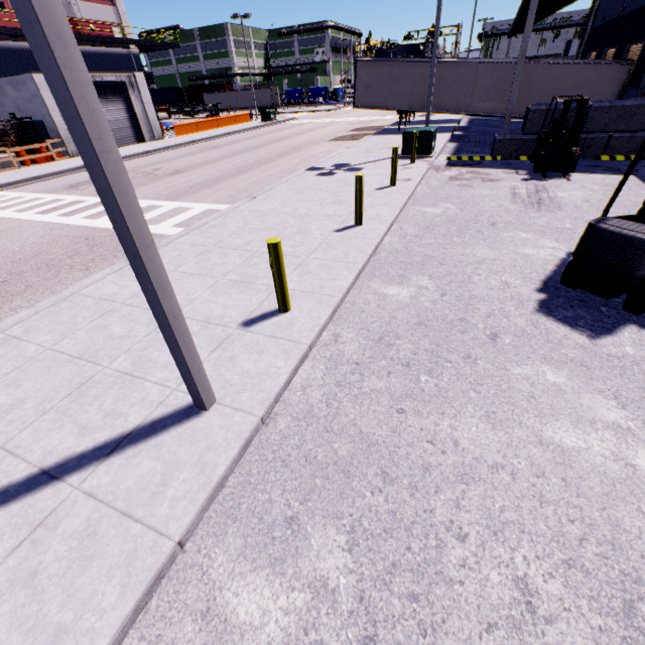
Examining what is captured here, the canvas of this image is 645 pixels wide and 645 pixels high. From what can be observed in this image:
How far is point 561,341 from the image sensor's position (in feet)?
14.6

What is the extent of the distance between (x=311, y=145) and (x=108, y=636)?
24.4 m

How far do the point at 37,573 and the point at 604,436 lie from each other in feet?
17.0

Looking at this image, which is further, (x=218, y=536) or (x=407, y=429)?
(x=407, y=429)

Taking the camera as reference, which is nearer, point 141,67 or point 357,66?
point 357,66

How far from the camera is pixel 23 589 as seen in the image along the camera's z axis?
244 cm

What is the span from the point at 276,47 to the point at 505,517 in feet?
342

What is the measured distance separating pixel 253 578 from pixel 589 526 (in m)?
2.74

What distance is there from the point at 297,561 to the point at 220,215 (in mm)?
9181

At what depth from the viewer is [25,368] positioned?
4535mm

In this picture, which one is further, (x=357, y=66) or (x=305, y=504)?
(x=357, y=66)

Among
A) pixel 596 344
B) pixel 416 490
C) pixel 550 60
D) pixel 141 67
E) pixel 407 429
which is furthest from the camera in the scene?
pixel 141 67

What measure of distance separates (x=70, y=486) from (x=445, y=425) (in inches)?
149

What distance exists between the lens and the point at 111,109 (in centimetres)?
2558

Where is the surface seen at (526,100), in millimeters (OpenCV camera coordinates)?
(12241, -13329, 19344)

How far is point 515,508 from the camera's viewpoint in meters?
2.79

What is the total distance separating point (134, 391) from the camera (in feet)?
13.2

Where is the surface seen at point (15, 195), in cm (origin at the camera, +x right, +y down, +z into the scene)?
(-1473, -612, 1548)

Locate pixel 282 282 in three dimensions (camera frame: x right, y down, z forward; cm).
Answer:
(-61, -61, 490)

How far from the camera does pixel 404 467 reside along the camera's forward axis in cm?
315

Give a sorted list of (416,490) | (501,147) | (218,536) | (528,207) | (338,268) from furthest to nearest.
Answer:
(501,147)
(528,207)
(338,268)
(416,490)
(218,536)

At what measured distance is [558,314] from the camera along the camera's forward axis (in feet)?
16.1

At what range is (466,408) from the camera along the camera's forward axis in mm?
3654
